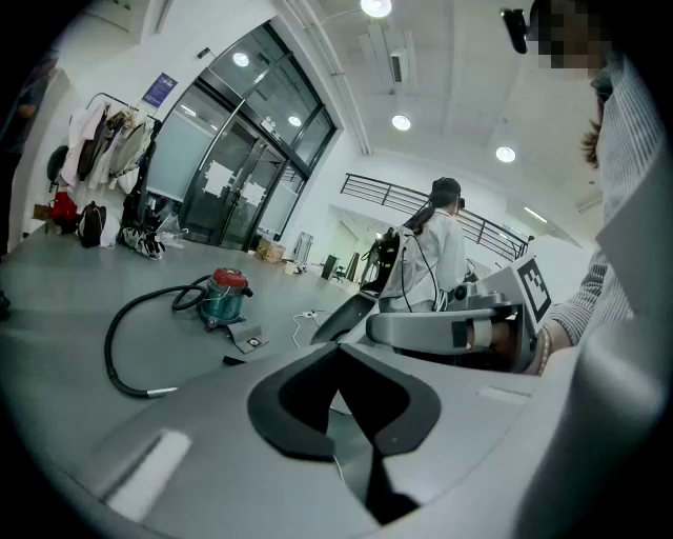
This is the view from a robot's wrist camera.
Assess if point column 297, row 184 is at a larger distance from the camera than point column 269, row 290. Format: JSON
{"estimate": true}

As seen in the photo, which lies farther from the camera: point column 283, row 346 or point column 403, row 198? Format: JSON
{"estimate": "point column 403, row 198"}

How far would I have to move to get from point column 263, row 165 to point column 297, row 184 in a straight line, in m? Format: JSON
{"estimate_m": 1.37}

